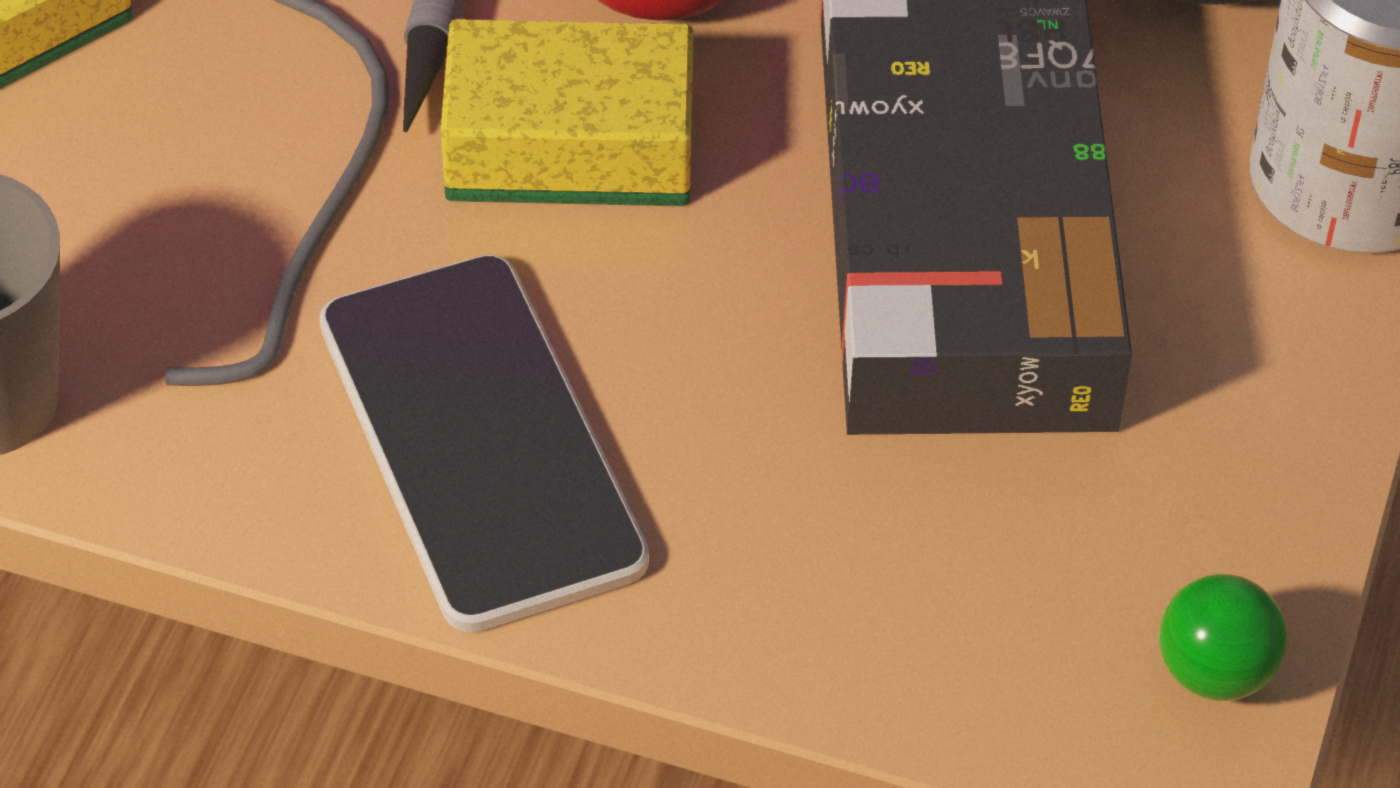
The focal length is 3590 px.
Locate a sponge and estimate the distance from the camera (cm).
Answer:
(568,113), 123.8 cm

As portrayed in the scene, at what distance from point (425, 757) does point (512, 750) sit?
46 mm

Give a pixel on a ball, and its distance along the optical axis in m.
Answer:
(1222, 637), 1.107 m

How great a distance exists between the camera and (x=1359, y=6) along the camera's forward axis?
3.849 ft

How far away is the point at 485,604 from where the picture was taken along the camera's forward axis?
1.14m

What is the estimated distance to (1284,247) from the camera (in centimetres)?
125.4

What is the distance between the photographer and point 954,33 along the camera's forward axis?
125.6 cm

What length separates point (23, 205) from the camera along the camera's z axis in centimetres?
116.1

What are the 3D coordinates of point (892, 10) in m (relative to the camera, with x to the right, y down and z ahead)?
(0.068, -0.135, 1.263)

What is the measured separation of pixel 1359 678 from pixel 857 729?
863mm

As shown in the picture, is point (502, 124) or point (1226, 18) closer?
point (502, 124)

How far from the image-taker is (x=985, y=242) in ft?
3.93

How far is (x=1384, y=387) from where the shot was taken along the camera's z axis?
1216 millimetres

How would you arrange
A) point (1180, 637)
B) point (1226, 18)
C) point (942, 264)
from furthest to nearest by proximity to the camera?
point (1226, 18)
point (942, 264)
point (1180, 637)

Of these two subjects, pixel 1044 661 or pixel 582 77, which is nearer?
pixel 1044 661

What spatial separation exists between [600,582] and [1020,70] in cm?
24.3

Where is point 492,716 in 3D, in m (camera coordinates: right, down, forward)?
(-0.110, 0.171, 1.910)

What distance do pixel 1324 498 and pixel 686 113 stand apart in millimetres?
254

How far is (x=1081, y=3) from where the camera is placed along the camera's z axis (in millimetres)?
1266
